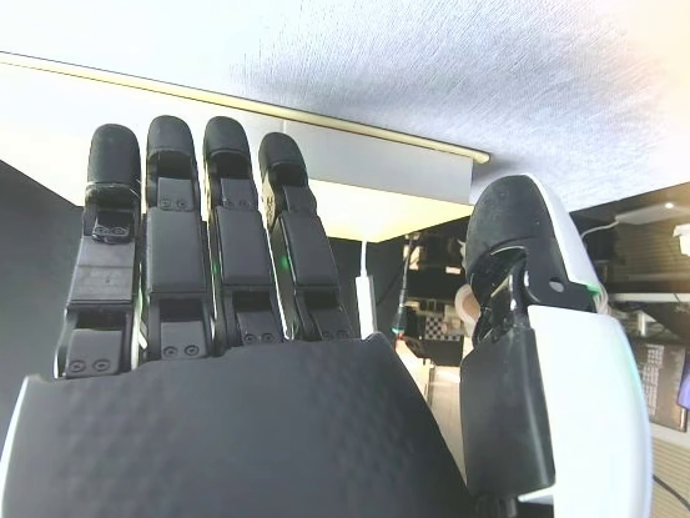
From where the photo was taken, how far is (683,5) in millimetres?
103

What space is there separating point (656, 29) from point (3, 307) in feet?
2.000

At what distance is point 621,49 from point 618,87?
0.026m

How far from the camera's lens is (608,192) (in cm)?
27.9

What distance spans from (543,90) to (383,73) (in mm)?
61

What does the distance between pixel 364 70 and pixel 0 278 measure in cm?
52.0

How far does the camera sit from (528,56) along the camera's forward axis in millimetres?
135

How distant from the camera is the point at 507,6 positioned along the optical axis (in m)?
0.114

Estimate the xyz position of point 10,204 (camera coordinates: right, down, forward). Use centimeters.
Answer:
(-40.7, -6.9, 46.1)

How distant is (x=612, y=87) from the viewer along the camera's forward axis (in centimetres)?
14.8

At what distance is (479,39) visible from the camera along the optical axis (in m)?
0.129

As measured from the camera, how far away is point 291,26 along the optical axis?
13.2cm

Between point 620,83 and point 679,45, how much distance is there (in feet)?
0.081

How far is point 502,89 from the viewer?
15.8cm

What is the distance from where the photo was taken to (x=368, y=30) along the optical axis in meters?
0.130

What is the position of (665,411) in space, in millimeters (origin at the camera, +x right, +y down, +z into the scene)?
(1306, 613, 1536)

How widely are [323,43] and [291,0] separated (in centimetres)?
2.1

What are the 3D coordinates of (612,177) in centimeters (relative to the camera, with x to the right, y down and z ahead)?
(16.3, -5.0, 24.5)
